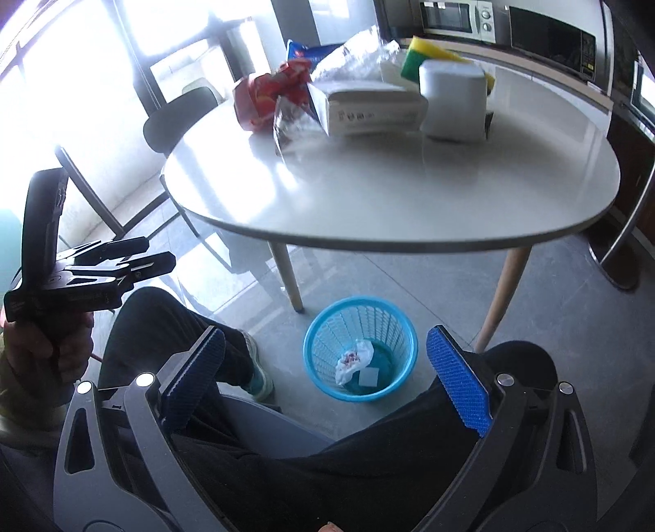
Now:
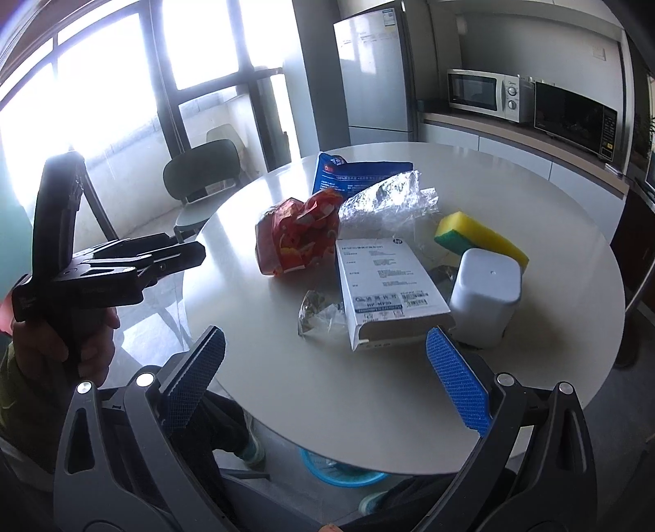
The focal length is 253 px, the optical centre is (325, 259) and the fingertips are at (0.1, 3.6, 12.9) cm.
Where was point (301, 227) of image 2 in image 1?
[275, 84]
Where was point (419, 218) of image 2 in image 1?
[385, 64]
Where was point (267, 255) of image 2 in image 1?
[244, 107]
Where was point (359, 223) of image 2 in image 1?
[329, 76]
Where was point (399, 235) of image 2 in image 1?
[369, 81]
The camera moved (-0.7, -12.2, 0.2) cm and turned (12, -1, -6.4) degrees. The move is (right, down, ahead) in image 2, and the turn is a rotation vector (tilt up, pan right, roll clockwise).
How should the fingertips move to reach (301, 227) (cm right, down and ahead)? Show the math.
In image 1: (275, 84)
Lens distortion: too large to triangulate
Estimated depth ≈ 27.6 cm
Right of the camera = (x - centre x) · depth / focal length = (301 - 325) · 27.6 / 253 = -2.6 cm
Down from the camera = (y - centre y) · depth / focal length = (227 - 259) · 27.6 / 253 = -3.5 cm
From the fingertips = (right, down, depth) - fingertips = (-2.6, -3.5, 27.6) - (0.1, 3.6, 12.9) = (-2.7, -7.1, 14.7) cm
Would closing now pinch that exact spot? no
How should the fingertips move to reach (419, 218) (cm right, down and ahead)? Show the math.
In image 1: (385, 64)
Lens distortion: too large to triangulate
Estimated depth ≈ 25.9 cm
Right of the camera ≈ 10.3 cm
Down from the camera ≈ -4.4 cm
From the fingertips = (right, down, depth) - fingertips = (10.3, -4.4, 25.9) - (0.1, 3.6, 12.9) = (10.2, -8.0, 13.0) cm
Would closing now pinch that exact spot? no
